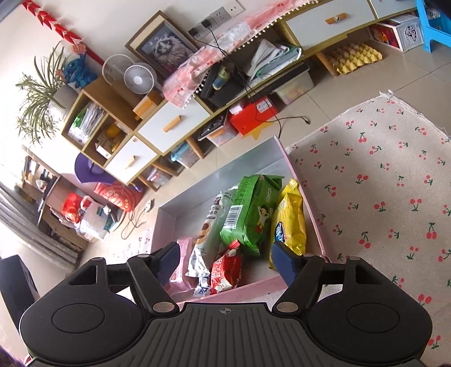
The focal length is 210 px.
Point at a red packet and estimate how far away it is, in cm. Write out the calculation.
Location: (225, 271)
Endpoints: (212, 266), (241, 268)
Span in pixels = √((241 - 212)² + (268 - 266)²) = 29 px
True span ≈ 3.3 cm
Distance = focal length × true span / span in pixels = 210 × 3.3 / 29 = 23.9 cm
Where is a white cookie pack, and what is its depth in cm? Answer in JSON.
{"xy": [207, 226], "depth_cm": 27.8}
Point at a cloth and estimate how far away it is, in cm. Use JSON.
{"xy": [380, 183], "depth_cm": 18.9}
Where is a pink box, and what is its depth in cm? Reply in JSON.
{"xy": [311, 217], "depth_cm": 18.4}
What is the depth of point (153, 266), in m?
0.097
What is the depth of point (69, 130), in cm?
98.3
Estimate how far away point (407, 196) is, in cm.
15.8
